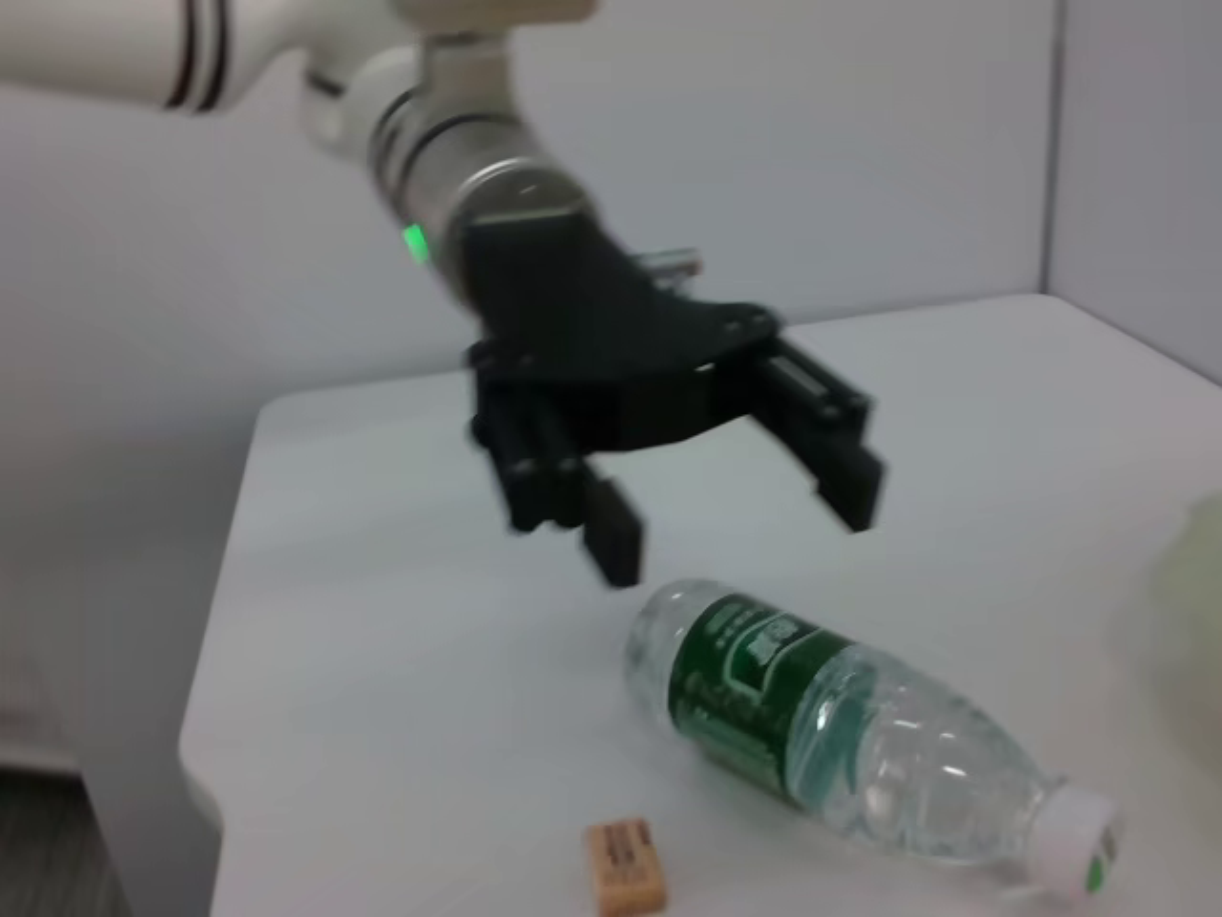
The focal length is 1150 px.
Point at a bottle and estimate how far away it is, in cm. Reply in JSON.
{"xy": [821, 717], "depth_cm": 38.7}
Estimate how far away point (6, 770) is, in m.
1.542
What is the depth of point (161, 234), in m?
0.790
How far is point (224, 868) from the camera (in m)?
0.413
